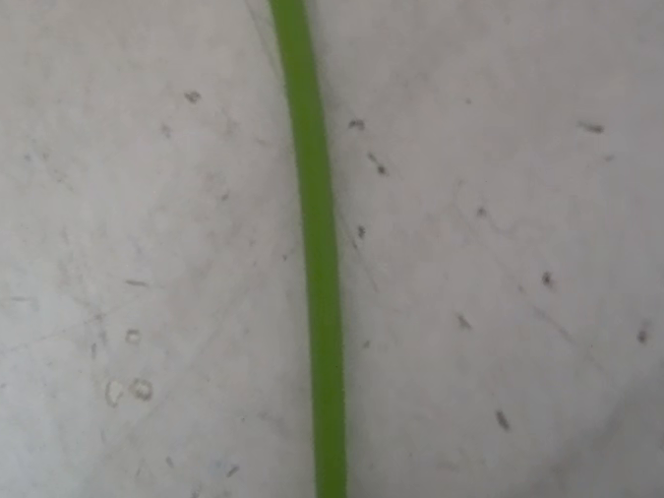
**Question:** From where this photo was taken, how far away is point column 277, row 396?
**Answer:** I'd say 10.1 cm.

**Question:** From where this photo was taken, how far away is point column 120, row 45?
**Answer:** I'd say 9.8 cm.

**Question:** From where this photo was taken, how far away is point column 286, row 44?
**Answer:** I'd say 9.0 cm.

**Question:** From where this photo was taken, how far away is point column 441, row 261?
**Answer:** I'd say 9.0 cm.

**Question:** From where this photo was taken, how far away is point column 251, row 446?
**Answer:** I'd say 10.4 cm.

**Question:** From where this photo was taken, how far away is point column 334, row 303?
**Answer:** I'd say 9.5 cm.

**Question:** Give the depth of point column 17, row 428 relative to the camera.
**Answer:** Somewhere near 11.7 cm.

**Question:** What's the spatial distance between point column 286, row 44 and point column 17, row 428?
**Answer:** 7.8 cm or so.

